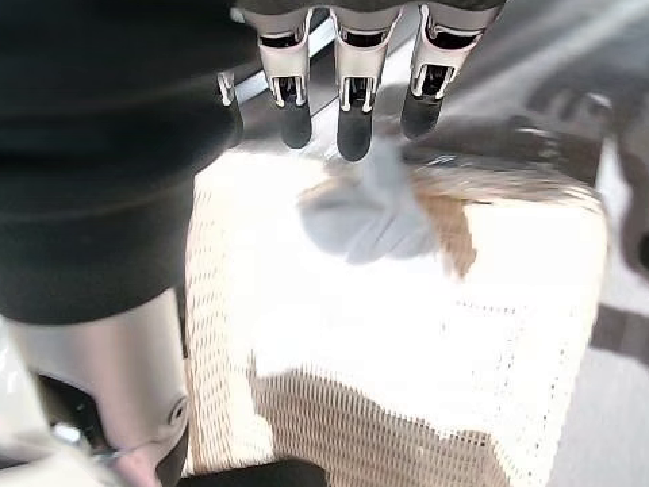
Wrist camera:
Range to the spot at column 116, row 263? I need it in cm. roughly 7.7cm
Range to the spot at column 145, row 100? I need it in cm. roughly 6.2cm
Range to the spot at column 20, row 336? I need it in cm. roughly 8.1cm
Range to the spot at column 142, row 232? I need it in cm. roughly 7.6cm
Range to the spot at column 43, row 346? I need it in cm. roughly 8.2cm
